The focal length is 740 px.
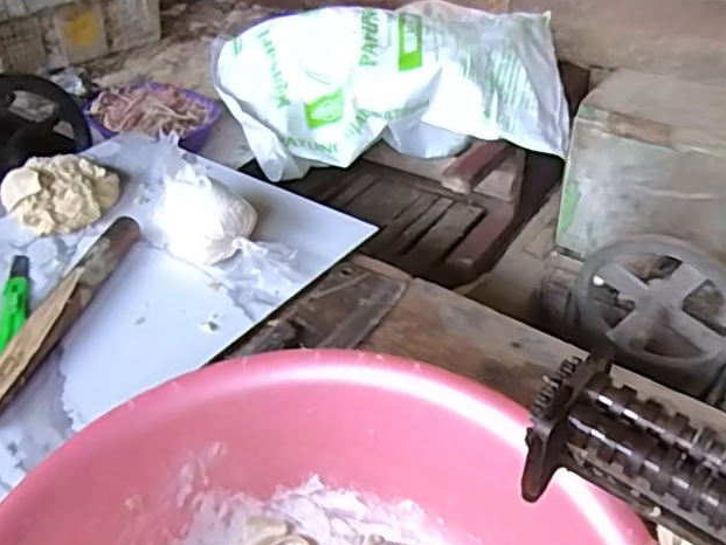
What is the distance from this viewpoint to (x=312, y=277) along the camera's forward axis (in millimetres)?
808

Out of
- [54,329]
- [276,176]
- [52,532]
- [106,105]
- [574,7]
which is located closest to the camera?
[52,532]

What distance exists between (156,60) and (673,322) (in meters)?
1.438

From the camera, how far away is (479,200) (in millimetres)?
1540

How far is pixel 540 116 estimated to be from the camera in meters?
1.354

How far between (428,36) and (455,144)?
20.7 cm

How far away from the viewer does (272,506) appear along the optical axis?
23.02 inches

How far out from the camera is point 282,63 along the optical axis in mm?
1502

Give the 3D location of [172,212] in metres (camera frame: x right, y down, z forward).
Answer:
(-0.226, -0.071, 0.861)

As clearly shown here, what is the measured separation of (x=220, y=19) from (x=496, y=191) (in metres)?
1.089

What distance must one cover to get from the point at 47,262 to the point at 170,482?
43.2 cm

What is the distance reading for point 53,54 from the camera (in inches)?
70.30

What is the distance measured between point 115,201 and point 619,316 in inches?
27.45

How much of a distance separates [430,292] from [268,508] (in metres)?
0.314

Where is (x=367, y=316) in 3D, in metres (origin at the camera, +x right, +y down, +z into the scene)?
(0.004, 0.045, 0.773)

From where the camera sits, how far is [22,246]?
2.907 ft

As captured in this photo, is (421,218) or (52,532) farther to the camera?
(421,218)

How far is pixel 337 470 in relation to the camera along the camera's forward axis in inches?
22.90

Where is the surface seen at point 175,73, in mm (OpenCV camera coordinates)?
(-462, -493, 1782)

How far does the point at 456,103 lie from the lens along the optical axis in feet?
4.353

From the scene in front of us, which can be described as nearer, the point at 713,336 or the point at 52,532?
the point at 52,532

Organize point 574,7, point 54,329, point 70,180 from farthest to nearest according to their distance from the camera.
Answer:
1. point 574,7
2. point 70,180
3. point 54,329

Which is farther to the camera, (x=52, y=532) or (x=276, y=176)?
(x=276, y=176)
